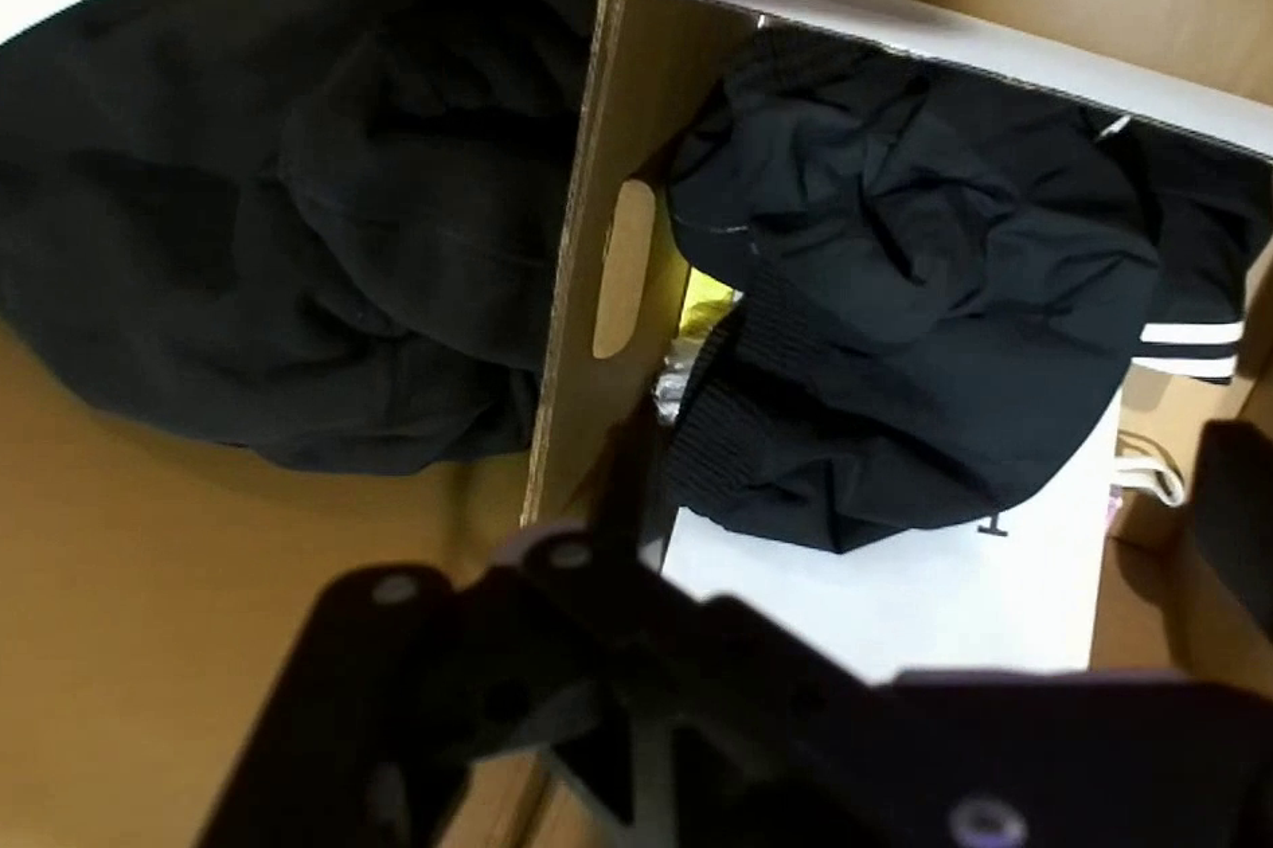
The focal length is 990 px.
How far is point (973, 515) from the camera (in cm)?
52.1
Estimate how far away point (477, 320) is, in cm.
53.1
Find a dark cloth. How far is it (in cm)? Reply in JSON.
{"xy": [901, 198], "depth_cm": 47.1}
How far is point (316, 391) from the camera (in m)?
0.522
